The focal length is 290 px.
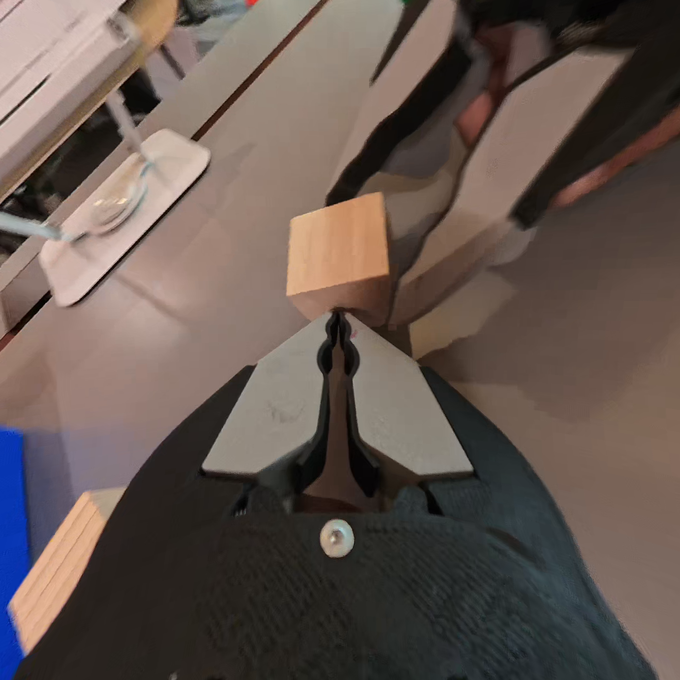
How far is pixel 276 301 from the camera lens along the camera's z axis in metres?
0.207

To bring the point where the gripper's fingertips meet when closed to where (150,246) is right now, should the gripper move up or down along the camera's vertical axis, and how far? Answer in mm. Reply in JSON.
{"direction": "up", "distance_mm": 81}

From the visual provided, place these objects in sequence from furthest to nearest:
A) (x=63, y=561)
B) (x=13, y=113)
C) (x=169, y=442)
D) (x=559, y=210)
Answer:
1. (x=13, y=113)
2. (x=559, y=210)
3. (x=63, y=561)
4. (x=169, y=442)

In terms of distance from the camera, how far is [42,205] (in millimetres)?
1767

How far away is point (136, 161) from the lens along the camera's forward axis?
1.190 feet

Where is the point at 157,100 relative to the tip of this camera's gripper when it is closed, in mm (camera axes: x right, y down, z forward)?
(-727, -937, 982)

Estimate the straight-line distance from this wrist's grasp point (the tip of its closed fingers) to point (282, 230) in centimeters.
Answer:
12.0

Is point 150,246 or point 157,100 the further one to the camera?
point 157,100

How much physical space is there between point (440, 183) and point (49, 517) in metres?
0.362

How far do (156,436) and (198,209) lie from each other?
217 millimetres

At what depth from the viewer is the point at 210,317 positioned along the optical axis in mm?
224

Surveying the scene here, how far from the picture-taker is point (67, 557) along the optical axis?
0.409 feet

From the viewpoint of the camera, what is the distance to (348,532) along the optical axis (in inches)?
2.02

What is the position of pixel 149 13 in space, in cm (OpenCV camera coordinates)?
(-14.2, -24.2, 21.2)

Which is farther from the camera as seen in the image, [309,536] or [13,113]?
[13,113]

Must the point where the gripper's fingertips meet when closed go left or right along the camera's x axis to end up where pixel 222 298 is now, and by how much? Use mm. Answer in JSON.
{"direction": "left", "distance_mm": 94}

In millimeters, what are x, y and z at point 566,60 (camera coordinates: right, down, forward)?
(62, -77, 78)

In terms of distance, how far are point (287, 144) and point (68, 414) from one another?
308 millimetres

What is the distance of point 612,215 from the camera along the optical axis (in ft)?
0.492

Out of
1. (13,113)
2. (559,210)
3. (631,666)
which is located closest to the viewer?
(631,666)

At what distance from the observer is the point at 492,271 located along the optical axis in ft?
0.529

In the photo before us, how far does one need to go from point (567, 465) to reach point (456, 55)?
0.169 metres

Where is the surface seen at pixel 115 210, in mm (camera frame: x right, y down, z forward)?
(-253, -146, 321)

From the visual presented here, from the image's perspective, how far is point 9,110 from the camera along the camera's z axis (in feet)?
0.619

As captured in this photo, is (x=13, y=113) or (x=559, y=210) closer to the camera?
(x=559, y=210)

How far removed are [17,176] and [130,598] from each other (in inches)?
11.76

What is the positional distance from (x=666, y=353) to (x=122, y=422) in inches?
12.66
